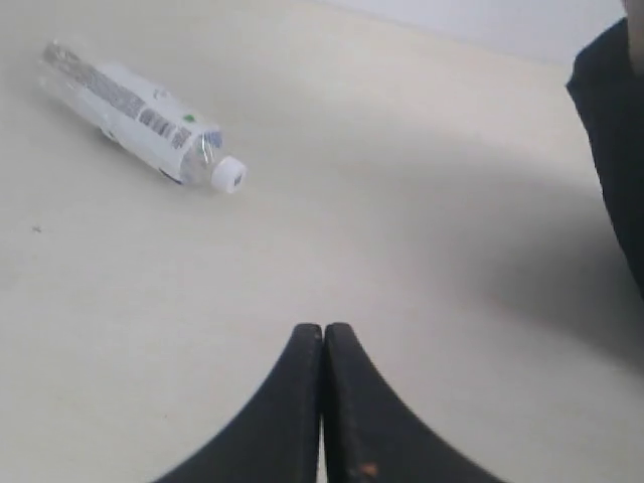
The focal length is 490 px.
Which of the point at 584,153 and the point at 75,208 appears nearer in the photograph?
the point at 75,208

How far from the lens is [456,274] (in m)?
0.451

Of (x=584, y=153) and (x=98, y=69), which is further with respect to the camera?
(x=584, y=153)

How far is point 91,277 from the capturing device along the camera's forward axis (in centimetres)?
40.8

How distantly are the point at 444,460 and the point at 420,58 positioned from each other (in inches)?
22.95

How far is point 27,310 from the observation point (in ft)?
1.275

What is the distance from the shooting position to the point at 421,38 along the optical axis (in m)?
0.612

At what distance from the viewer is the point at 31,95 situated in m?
0.495

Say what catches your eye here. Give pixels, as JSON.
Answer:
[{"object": "dark sleeve", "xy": [614, 120]}]

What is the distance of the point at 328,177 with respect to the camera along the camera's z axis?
0.489 meters

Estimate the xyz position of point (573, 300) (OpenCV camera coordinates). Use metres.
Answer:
(0.229, 0.071, 0.453)

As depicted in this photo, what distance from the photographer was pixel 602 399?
1.340ft

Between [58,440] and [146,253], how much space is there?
0.151 metres

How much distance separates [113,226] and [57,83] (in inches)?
5.54

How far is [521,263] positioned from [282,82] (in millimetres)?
311

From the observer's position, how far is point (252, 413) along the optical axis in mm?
78

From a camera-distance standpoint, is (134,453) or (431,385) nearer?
(134,453)

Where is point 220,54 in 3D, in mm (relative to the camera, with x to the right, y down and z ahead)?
(-111, -186, 555)
